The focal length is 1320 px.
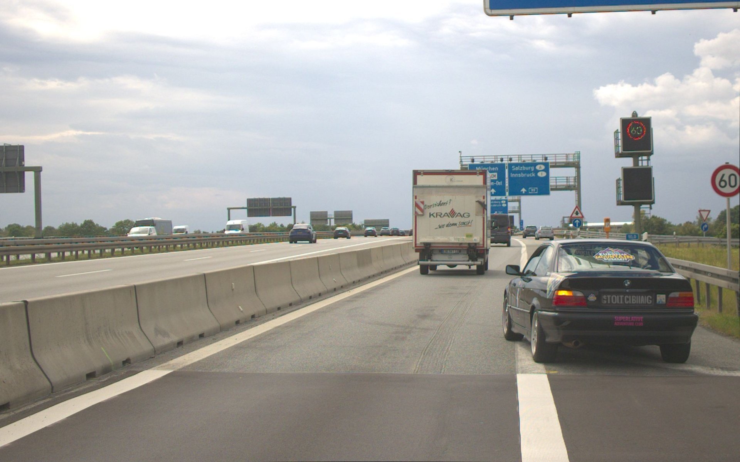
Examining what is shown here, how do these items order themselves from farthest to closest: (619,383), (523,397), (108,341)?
(108,341) → (619,383) → (523,397)

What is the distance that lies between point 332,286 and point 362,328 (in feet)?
30.7

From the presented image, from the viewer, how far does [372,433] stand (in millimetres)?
9616

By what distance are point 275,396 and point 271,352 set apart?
413 centimetres

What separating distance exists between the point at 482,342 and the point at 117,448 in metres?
8.48

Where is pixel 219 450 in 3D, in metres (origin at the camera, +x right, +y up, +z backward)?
(-1.00, -1.50, -8.91)

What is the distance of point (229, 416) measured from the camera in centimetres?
1038

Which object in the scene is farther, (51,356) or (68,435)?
(51,356)

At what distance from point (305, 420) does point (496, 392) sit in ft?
8.33

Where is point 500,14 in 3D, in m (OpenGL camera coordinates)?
(2.25, 3.57, -22.37)

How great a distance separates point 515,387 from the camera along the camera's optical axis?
12.3 m

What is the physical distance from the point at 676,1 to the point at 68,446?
15803mm

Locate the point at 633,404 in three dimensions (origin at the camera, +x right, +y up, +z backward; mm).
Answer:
(2259, -1503, -11210)

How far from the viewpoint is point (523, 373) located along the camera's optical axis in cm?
1347

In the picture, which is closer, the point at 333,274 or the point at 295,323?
the point at 295,323

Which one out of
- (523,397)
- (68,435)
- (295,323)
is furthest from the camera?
(295,323)

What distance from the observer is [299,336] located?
17916mm

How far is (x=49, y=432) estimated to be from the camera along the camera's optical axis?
9663 millimetres

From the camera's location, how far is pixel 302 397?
38.4 ft

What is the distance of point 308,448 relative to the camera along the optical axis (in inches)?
353

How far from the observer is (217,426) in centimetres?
982

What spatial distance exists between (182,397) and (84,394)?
0.93 m

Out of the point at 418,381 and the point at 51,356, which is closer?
the point at 51,356
